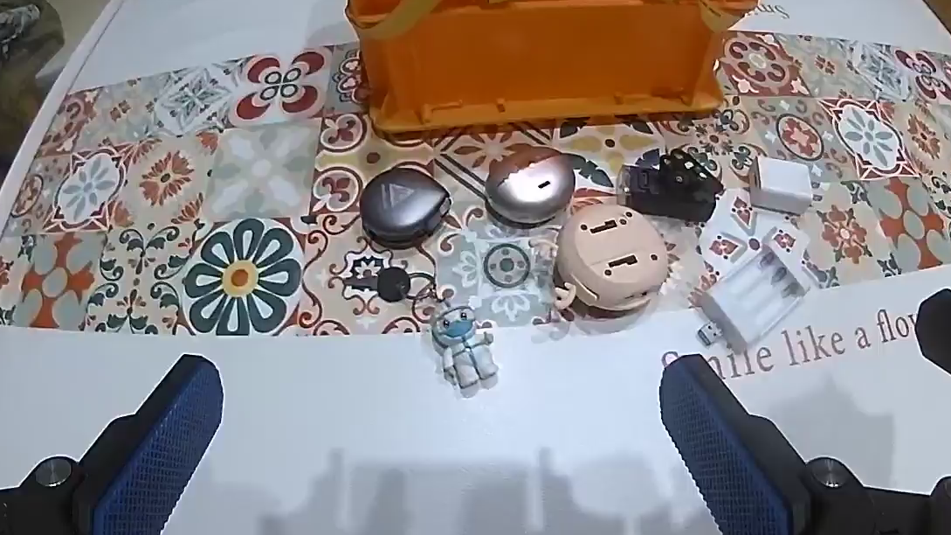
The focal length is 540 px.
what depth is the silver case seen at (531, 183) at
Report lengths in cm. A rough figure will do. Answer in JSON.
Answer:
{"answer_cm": 35}
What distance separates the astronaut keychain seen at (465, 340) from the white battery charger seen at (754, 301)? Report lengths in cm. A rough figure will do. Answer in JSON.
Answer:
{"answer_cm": 19}
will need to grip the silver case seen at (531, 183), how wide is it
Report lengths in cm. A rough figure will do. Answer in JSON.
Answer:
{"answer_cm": 6}
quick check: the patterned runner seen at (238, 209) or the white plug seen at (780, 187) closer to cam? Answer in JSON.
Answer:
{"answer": "white plug"}
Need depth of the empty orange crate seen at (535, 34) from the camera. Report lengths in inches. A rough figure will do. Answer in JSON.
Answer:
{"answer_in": 14}
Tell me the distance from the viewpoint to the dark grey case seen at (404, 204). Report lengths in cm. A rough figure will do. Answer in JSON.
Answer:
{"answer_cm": 35}
